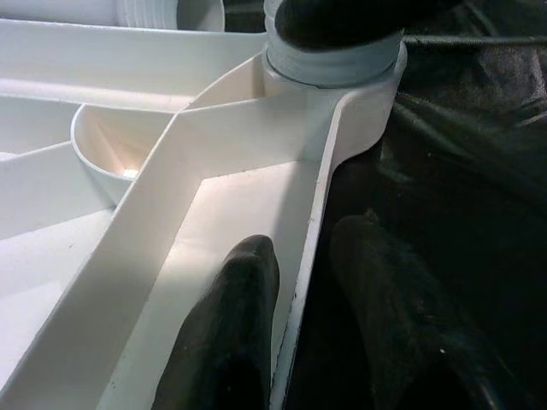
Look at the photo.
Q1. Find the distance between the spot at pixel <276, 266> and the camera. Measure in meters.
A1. 0.096 meters.

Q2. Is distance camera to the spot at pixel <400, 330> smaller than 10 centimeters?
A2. yes

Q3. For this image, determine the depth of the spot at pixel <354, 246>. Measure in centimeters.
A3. Looks like 8.4 centimeters.

